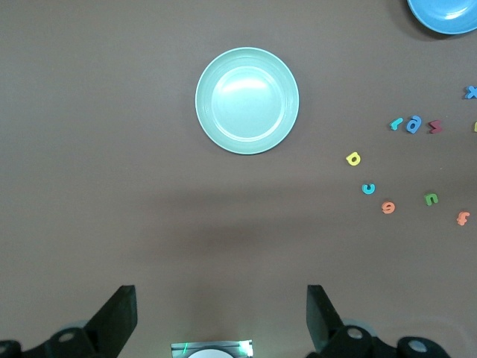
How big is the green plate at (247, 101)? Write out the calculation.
Actual size ≈ 19.7 cm
Opposite edges: (247, 48), (247, 154)
Size in pixels = 154 − 48 = 106 px
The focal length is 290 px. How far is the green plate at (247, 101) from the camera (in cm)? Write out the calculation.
Depth = focal length × actual size ÷ size in pixels = 290 × 19.7 ÷ 106 = 53.9 cm
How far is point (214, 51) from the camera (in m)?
0.552
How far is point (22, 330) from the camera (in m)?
0.670
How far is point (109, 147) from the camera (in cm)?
58.6
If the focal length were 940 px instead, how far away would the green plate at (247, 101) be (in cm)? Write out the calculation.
Depth = focal length × actual size ÷ size in pixels = 940 × 19.7 ÷ 106 = 174.7 cm
